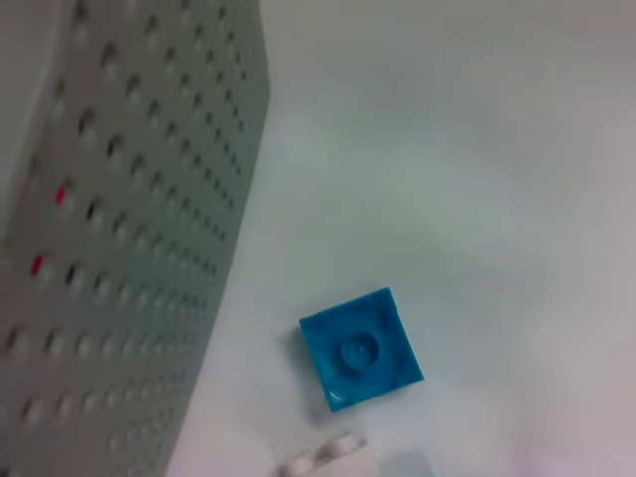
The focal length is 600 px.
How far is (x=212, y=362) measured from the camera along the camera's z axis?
20.9 centimetres

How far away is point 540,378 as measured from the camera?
20.4 centimetres

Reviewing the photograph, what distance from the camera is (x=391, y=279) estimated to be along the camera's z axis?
211 millimetres

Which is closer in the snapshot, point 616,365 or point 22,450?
point 22,450

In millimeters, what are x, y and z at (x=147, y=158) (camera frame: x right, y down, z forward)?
(-29, -15, 107)

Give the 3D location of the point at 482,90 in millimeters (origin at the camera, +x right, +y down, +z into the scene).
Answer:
(61, -55, 219)

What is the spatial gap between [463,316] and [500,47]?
9.9 cm

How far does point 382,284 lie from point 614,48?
0.393 ft

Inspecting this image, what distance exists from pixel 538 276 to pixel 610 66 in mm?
81

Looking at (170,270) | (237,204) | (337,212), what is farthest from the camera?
(337,212)

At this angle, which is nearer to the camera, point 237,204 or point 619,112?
point 237,204

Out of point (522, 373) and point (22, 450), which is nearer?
point (22, 450)

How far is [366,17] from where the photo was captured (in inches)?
8.88

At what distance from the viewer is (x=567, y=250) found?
0.210 meters

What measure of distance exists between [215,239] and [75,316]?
73 mm

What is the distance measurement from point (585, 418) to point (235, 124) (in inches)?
5.82

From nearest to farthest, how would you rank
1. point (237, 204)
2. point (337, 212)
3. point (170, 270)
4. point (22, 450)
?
1. point (22, 450)
2. point (170, 270)
3. point (237, 204)
4. point (337, 212)

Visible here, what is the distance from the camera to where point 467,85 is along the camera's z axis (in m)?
0.220

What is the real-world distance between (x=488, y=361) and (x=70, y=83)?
168 millimetres

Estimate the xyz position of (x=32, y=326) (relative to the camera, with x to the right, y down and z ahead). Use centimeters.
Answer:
(-3.8, 1.1, 8.3)

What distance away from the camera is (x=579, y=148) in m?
0.215

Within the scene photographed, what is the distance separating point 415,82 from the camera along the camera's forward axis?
0.221 meters

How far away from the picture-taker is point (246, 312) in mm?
211
